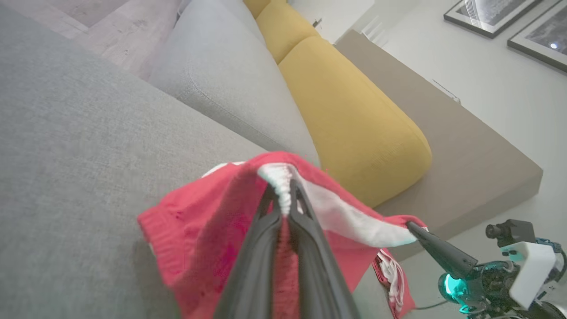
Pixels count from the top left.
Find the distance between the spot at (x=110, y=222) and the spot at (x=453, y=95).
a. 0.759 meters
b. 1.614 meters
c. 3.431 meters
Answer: b. 1.614 meters
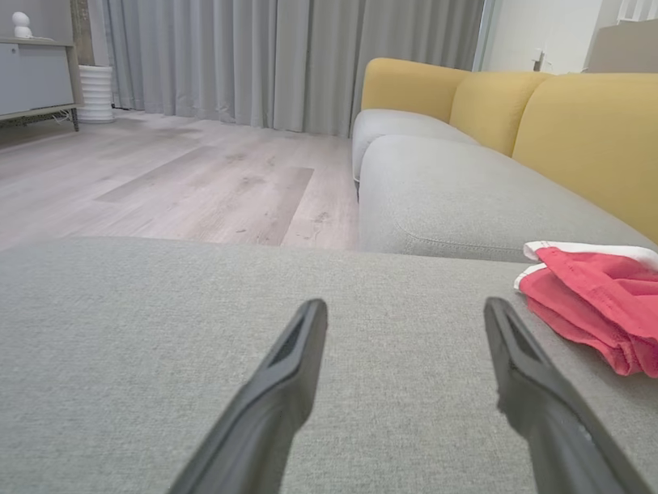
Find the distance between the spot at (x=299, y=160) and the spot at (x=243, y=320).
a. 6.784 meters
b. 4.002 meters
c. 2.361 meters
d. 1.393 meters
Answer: c. 2.361 meters
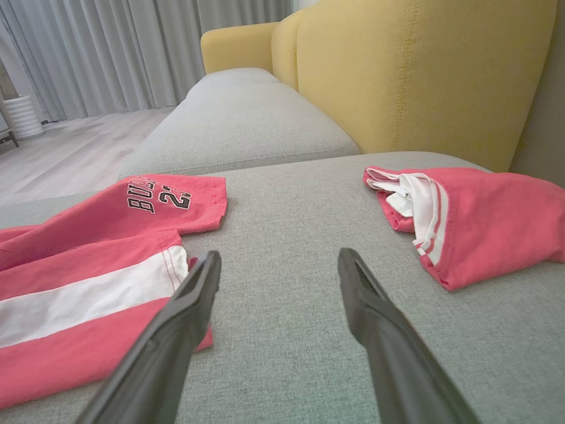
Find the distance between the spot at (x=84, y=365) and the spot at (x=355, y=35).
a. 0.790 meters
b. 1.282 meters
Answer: a. 0.790 meters
